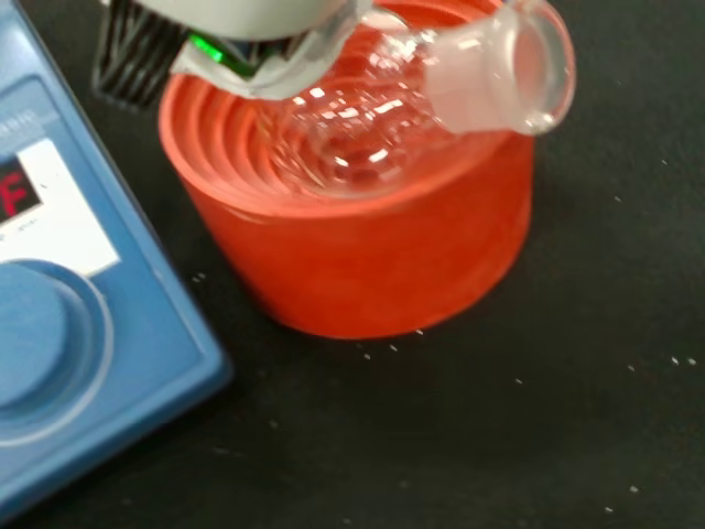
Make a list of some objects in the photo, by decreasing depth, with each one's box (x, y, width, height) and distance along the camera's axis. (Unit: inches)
clear glass flask: [260, 0, 316, 198], 6.4 in
blue hotplate stirrer: [0, 0, 230, 523], 5.8 in

